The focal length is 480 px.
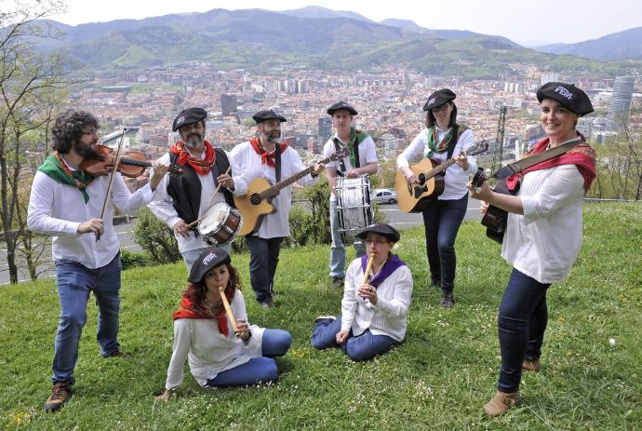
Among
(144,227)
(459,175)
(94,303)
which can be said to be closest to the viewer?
(459,175)

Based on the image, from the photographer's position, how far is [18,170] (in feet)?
44.5

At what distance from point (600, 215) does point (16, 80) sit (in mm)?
14190

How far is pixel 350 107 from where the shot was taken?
231 inches

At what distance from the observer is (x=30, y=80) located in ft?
40.9

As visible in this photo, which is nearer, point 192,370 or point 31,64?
point 192,370

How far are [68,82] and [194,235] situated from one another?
34.7ft

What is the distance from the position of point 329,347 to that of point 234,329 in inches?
49.1

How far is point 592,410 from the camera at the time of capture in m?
3.59

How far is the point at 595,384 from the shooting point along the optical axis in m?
3.92

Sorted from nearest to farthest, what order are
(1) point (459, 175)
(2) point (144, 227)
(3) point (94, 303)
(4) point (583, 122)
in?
(1) point (459, 175) < (3) point (94, 303) < (2) point (144, 227) < (4) point (583, 122)

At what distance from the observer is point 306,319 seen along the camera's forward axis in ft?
18.6

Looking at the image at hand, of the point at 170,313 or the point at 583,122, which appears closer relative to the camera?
the point at 170,313

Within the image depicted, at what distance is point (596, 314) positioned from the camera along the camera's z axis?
526 cm

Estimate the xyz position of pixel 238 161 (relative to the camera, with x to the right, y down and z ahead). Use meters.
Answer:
(-1.02, -0.67, 5.91)

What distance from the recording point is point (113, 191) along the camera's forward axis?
4.54 m

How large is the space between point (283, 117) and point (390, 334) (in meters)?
2.84

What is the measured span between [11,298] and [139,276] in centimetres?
194

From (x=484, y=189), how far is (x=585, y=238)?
6.03m

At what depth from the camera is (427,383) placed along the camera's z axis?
4.09 m

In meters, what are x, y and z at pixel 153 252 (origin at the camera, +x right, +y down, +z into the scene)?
(-5.46, 1.22, 15.67)

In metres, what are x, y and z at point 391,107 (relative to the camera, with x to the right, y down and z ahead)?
(10.88, -16.72, 74.19)

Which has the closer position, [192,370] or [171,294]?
[192,370]
